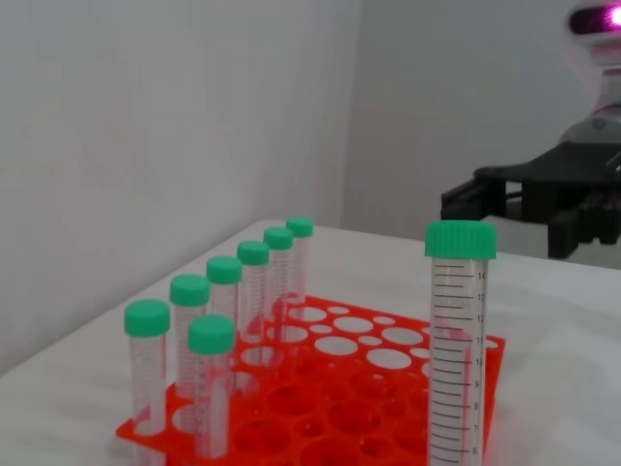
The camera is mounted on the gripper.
the green cap near column 210, row 332 width estimate: 2.0 cm
camera range to the green cap near column 210, row 332: 26.5 cm
